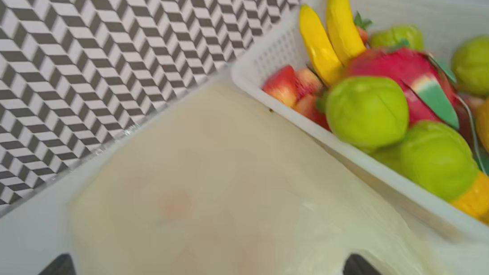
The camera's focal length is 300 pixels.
Input: How far to the side of the end effector does the bumpy green fruit at x=366, y=102 lie, in inches? A rough figure will do. Use signs: + is left.
Output: -6
Input: How far forward, along the gripper's axis, is the bumpy green fruit at x=366, y=102 from the tips of the jaws, in inches? A rough figure will do.
Output: 8
